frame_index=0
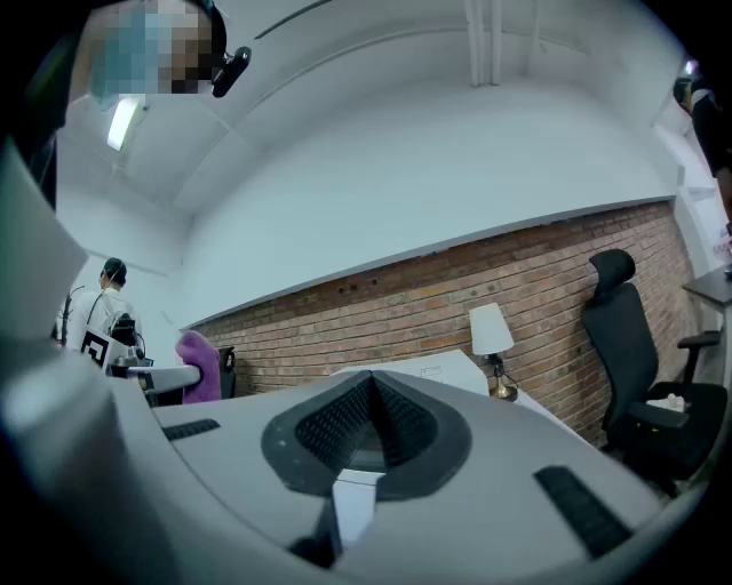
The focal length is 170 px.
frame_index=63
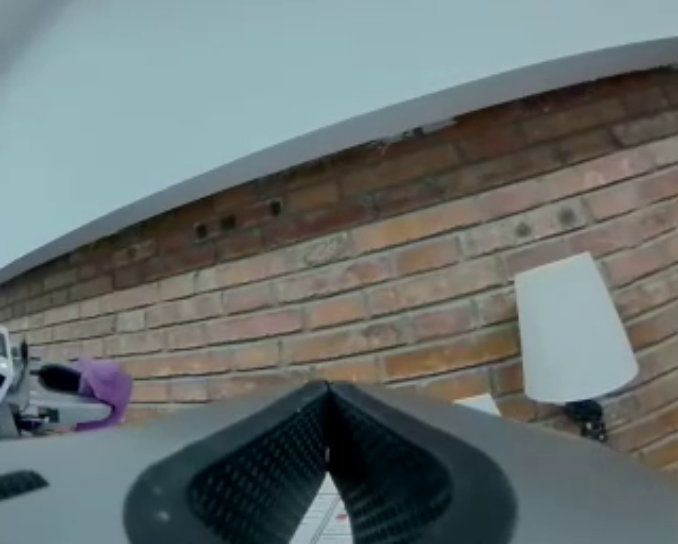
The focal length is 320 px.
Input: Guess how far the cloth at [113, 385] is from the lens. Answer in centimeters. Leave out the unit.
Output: 32.8
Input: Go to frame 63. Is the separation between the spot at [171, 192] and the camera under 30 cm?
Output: nope
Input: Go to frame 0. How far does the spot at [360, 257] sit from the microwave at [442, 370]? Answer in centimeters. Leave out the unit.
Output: 57.9
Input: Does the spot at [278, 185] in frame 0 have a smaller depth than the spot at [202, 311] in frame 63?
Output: nope
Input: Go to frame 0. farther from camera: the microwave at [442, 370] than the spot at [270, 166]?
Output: nope
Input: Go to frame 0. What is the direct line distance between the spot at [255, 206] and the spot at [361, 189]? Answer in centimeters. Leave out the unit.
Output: 99.1
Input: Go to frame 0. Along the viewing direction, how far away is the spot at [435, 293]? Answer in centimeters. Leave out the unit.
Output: 77.8
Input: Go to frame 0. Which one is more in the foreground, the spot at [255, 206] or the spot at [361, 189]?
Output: spot at [361, 189]
